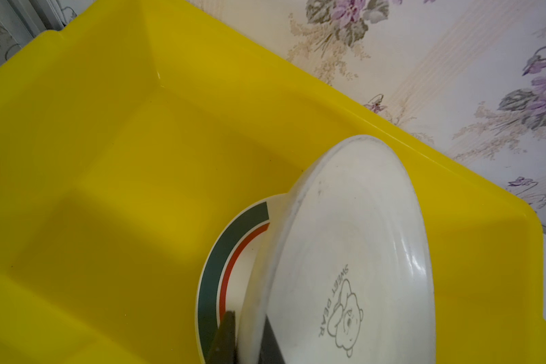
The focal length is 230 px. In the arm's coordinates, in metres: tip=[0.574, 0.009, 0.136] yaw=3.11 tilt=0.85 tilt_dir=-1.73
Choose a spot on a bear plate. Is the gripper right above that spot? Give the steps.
Bear plate: at (347, 257)
Going straight down, the gripper lands at: (224, 306)
Gap right in the picture ~ 0.075 m
Gap up in the picture ~ 0.031 m
Picture right, in the arm's axes = (cos(yaw), sin(yaw)) = (cos(3.11), sin(3.11)) = (-1.000, 0.032)
Picture up, in the arm's axes = (-sin(yaw), cos(yaw)) = (-0.032, -1.000)
Move = gap right * picture right + gap up * picture up = 0.075 * (-1.000, 0.032) + 0.031 * (-0.032, -1.000) = (-0.076, -0.029) m
Goal = tip + move = (0.574, 0.009) + (-0.076, -0.029) = (0.498, -0.020) m
Distance to move = sqrt((-0.076)**2 + (-0.029)**2) = 0.081 m
Lined up (within 0.02 m)? 0.081 >= 0.02, so no
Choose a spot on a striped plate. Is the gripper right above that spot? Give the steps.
Striped plate: at (217, 274)
Going straight down, the gripper lands at: (224, 306)
Gap right in the picture ~ -0.008 m
Gap up in the picture ~ 0.024 m
Picture right, in the arm's axes = (cos(yaw), sin(yaw)) = (cos(3.11), sin(3.11)) = (-1.000, 0.032)
Picture up, in the arm's axes = (-sin(yaw), cos(yaw)) = (-0.032, -1.000)
Move = gap right * picture right + gap up * picture up = -0.008 * (-1.000, 0.032) + 0.024 * (-0.032, -1.000) = (0.007, -0.024) m
Goal = tip + move = (0.574, 0.009) + (0.007, -0.024) = (0.581, -0.015) m
Distance to move = sqrt(0.007**2 + (-0.024)**2) = 0.025 m
Lined up (within 0.02 m)? 0.025 >= 0.02, so no
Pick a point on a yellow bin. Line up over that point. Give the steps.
Yellow bin: at (100, 169)
Going straight down, the gripper lands at: (224, 306)
Gap right in the picture ~ -0.122 m
Gap up in the picture ~ 0.114 m
Picture right, in the arm's axes = (cos(yaw), sin(yaw)) = (cos(3.11), sin(3.11)) = (-1.000, 0.032)
Picture up, in the arm's axes = (-sin(yaw), cos(yaw)) = (-0.032, -1.000)
Move = gap right * picture right + gap up * picture up = -0.122 * (-1.000, 0.032) + 0.114 * (-0.032, -1.000) = (0.118, -0.118) m
Goal = tip + move = (0.574, 0.009) + (0.118, -0.118) = (0.692, -0.109) m
Distance to move = sqrt(0.118**2 + (-0.118)**2) = 0.167 m
Lined up to begin with (within 0.02 m)? 0.167 >= 0.02, so no
